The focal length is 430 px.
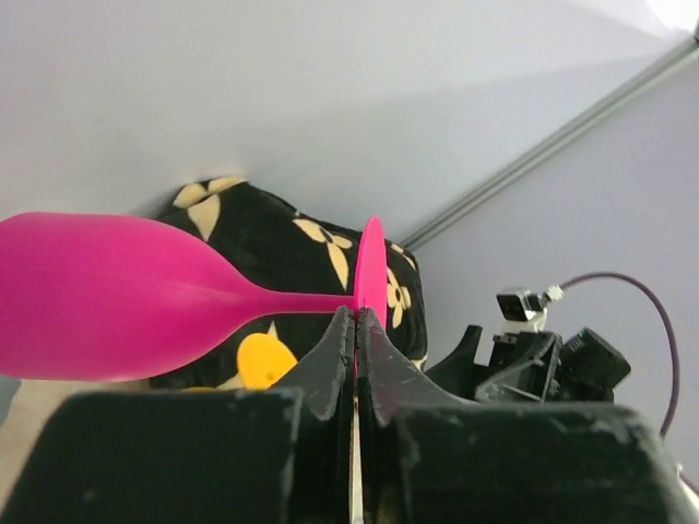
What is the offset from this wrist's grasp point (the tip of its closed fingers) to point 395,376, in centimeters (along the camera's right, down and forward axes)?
(0.7, 0.4, -6.3)

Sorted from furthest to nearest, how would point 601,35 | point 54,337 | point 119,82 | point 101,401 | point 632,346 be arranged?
1. point 632,346
2. point 601,35
3. point 119,82
4. point 54,337
5. point 101,401

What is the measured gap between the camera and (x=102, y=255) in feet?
0.525

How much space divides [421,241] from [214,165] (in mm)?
668

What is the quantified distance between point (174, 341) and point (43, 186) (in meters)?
0.388

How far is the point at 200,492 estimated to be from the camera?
0.030 metres

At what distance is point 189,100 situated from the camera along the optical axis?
43.9 centimetres

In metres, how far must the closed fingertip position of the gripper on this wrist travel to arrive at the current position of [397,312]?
0.627

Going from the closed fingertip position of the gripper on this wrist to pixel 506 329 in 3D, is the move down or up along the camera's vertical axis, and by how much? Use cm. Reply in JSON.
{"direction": "down", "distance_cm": 6.9}

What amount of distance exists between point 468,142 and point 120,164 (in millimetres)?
604

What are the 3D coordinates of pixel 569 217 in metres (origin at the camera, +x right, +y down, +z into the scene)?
(0.481, -0.101, 0.952)

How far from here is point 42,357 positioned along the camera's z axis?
155 mm

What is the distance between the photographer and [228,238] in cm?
52.7

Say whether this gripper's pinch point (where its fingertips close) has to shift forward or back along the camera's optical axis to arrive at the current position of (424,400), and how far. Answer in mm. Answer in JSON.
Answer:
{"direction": "back", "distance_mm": 115}

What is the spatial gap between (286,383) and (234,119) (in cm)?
46.8

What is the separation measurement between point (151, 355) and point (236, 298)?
0.040 meters

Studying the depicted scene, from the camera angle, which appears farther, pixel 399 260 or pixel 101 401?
pixel 399 260

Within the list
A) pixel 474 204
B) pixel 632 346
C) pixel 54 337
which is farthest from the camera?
pixel 474 204

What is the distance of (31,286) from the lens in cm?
15.1

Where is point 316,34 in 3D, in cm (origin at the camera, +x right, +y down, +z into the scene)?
(-4.1, -23.8, 44.2)

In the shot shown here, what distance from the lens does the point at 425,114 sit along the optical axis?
66.6 centimetres

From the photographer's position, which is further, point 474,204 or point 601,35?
point 474,204

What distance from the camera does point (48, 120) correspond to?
383 mm

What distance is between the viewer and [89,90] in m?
0.377

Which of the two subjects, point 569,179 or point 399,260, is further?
point 569,179

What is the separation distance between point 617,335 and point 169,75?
3.040ft

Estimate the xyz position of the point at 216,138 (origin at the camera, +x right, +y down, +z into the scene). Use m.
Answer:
(-0.164, -0.148, 0.505)
